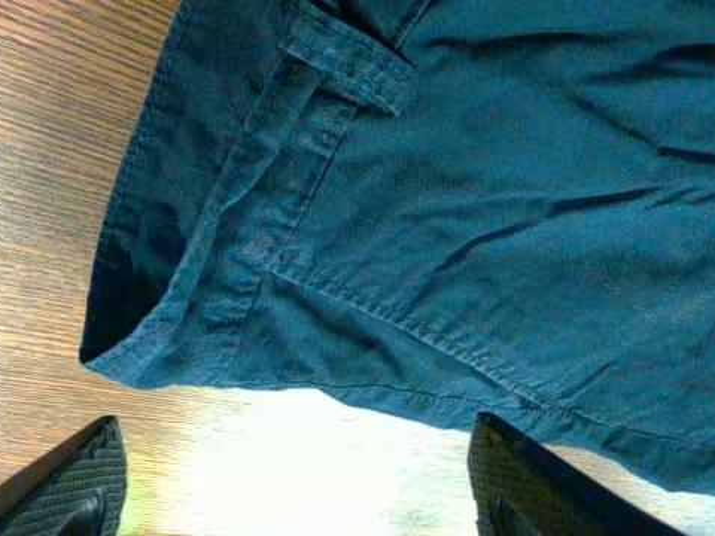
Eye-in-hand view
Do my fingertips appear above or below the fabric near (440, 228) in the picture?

In the picture, the fingertips are below the fabric near (440, 228).

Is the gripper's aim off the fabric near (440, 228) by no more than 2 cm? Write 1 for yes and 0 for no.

0

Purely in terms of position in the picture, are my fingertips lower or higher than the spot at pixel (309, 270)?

The fingertips are lower in the picture.

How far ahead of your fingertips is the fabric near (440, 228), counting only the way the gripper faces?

7.4 cm ahead.

